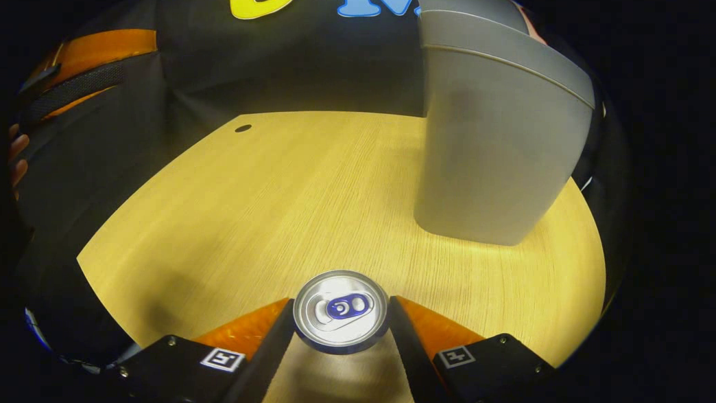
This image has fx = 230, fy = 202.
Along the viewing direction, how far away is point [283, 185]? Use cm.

34.5 cm

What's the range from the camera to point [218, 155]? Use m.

0.444 m

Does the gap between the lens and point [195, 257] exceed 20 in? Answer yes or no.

no

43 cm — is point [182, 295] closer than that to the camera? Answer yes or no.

yes

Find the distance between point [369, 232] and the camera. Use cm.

27.4 cm

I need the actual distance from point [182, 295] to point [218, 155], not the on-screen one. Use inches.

15.2 in

